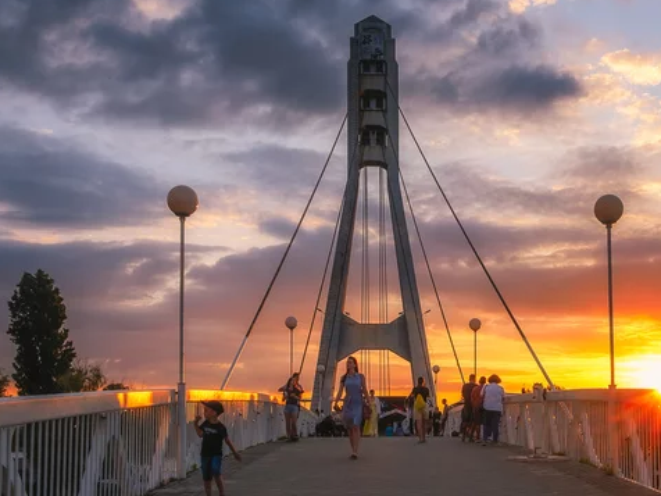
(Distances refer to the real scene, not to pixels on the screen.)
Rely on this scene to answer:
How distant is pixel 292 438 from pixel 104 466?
12873mm

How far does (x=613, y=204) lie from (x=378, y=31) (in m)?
31.2

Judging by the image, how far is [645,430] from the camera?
10484mm

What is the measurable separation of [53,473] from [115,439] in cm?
177

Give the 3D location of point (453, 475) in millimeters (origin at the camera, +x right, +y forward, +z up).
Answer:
(1570, 12570, -2910)

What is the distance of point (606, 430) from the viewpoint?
40.2 ft

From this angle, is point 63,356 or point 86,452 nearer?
point 86,452

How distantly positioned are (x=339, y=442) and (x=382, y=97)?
2411 centimetres

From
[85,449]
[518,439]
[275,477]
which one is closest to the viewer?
[85,449]

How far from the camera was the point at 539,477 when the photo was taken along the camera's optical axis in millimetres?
12176

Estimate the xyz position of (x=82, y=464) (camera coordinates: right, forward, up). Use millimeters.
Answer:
(-2005, 8095, -1755)

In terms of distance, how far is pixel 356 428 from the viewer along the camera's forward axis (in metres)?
15.9

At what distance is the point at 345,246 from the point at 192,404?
87.6 ft

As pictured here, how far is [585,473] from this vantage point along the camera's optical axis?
12299 millimetres

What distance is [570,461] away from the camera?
1397cm

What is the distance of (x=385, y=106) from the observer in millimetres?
42922

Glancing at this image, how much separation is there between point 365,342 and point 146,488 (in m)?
32.9

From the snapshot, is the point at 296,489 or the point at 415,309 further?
the point at 415,309

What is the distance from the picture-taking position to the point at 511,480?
11.9m

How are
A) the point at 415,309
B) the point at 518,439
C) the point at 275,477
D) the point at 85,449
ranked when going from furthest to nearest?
the point at 415,309, the point at 518,439, the point at 275,477, the point at 85,449

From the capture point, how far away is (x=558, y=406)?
607 inches

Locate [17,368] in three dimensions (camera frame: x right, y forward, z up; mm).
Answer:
(-19340, 62065, -7478)

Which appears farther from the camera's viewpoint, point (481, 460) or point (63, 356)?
point (63, 356)
